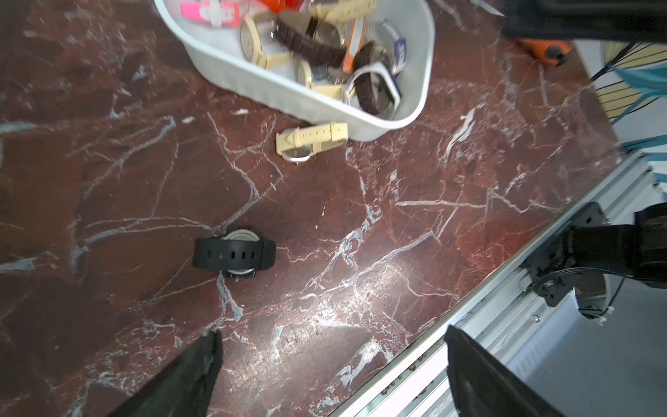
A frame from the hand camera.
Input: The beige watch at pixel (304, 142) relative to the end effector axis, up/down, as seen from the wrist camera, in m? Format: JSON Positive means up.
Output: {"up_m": 0.039}
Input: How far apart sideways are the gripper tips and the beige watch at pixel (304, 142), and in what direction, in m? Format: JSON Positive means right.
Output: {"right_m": -0.027}
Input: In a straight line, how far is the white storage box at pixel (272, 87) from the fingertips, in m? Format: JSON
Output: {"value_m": 0.192}
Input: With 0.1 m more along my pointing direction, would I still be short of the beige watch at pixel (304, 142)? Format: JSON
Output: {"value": true}
